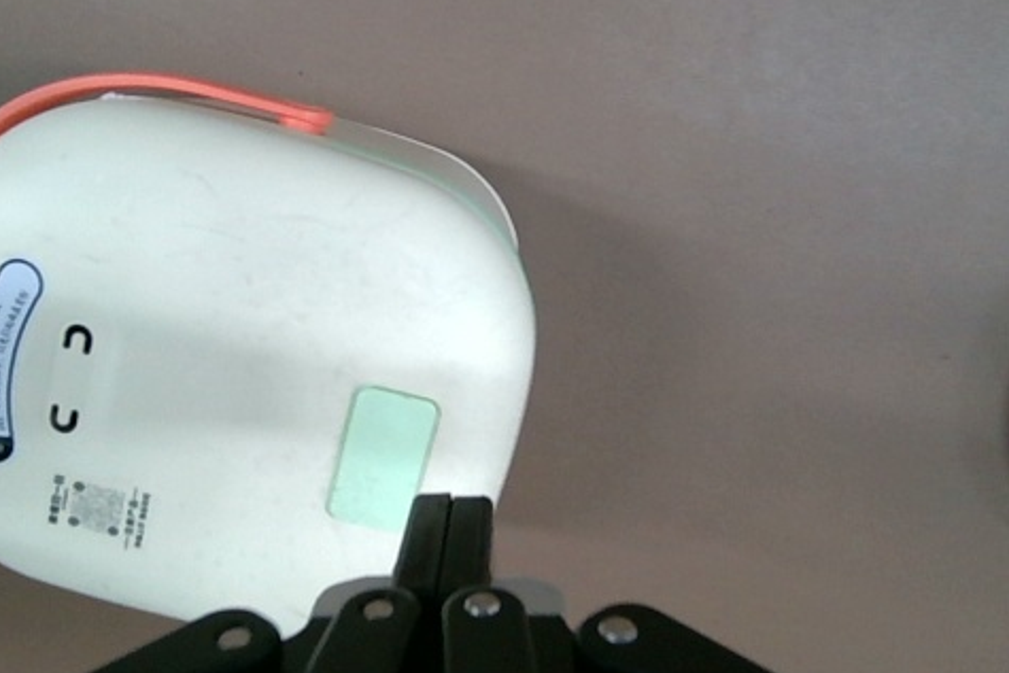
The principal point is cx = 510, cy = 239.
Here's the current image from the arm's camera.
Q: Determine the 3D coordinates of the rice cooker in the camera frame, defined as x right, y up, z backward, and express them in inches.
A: -3.3, -1.3, -9.2
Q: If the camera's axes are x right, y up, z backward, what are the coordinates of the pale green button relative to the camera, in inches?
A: -1.4, -2.5, -9.5
